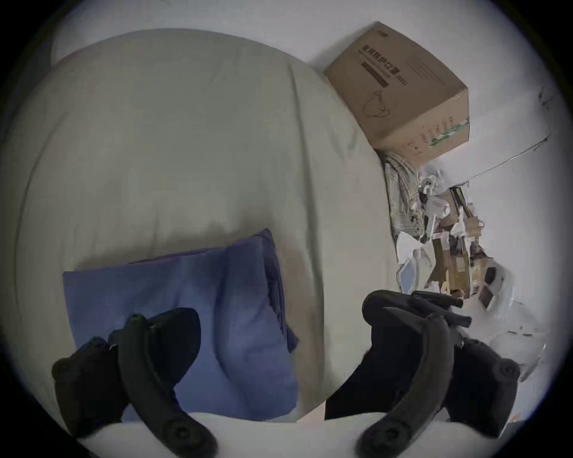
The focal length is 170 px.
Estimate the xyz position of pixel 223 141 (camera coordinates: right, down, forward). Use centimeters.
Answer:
(-9.2, -12.7, 21.2)

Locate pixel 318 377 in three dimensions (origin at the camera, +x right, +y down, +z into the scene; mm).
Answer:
(47, 219, 186)

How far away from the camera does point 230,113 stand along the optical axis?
0.763 feet

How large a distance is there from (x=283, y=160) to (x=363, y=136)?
1.591 feet

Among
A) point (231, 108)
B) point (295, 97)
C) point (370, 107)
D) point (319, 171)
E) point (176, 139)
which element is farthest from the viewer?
point (370, 107)

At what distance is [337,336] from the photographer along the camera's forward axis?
0.225 meters

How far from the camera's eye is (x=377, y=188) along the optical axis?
1.465 ft

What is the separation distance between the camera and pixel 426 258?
0.571 metres

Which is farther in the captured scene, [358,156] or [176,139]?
[358,156]

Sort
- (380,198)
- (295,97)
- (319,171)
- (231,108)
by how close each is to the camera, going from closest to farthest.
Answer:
(231,108) < (319,171) < (295,97) < (380,198)

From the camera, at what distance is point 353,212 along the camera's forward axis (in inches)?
13.13

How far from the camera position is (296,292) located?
211 mm

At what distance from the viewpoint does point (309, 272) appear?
231 millimetres

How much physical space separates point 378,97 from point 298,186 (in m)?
0.637

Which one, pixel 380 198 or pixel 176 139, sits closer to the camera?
pixel 176 139

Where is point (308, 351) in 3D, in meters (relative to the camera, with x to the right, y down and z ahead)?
(0.030, 0.167, 0.193)

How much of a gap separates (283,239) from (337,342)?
0.185 meters

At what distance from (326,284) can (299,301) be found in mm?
55

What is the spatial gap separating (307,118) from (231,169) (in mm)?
268

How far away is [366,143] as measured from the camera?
1.754ft

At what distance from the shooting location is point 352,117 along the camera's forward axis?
0.560 meters

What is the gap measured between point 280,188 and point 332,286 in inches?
6.65

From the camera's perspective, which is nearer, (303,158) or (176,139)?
(176,139)
